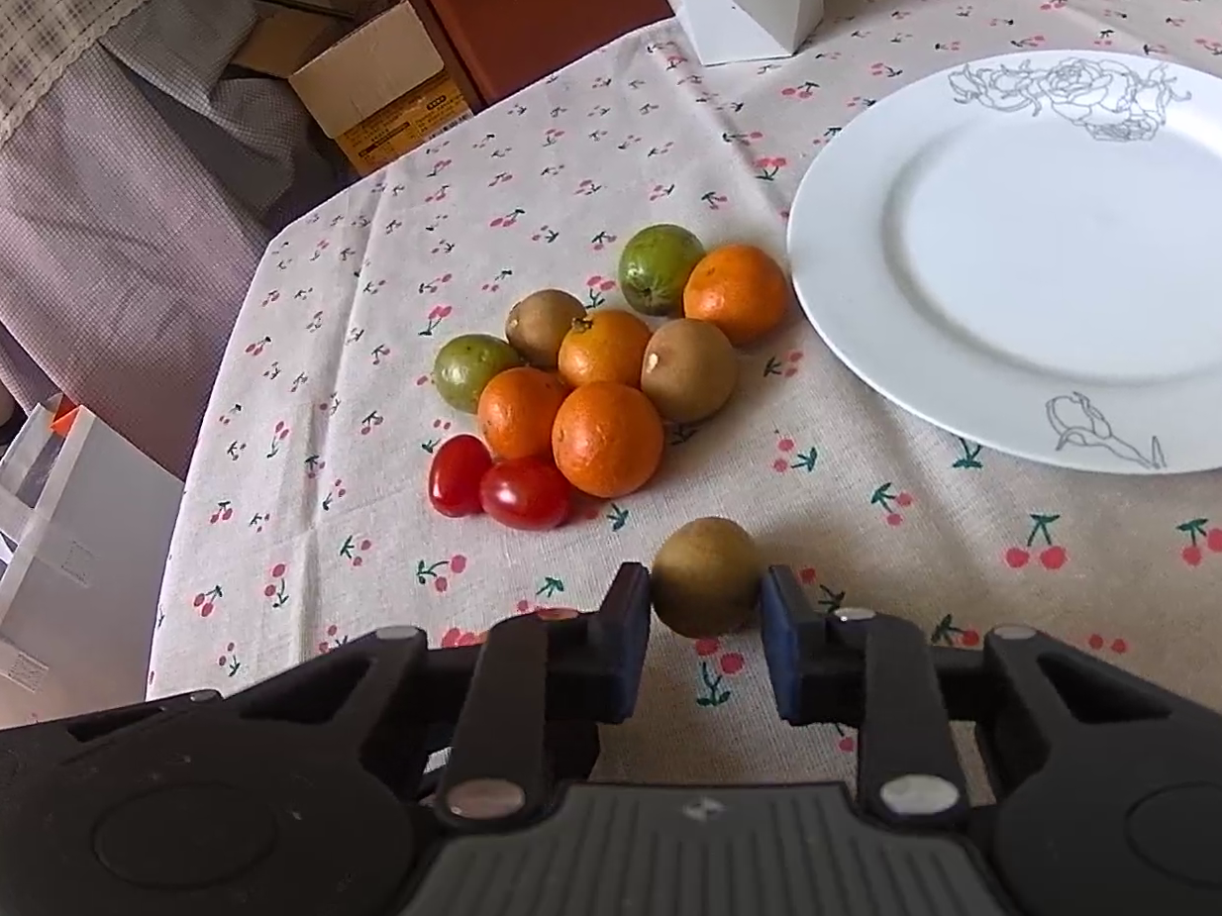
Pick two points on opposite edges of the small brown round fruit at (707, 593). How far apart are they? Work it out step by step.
Real span ≈ 2.4 cm
Opposite edges: (707, 518), (707, 636)
Span in pixels = 636 − 518 = 118 px
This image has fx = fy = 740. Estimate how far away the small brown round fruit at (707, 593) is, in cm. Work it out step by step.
Distance from the camera = focal length × real span / span in pixels = 740 × 2.4 / 118 = 15.1 cm
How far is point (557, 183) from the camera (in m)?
0.344
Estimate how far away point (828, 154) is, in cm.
25.9
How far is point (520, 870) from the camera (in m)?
0.047
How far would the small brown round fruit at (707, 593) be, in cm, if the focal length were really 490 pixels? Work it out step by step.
Distance from the camera = focal length × real span / span in pixels = 490 × 2.4 / 118 = 10.0 cm
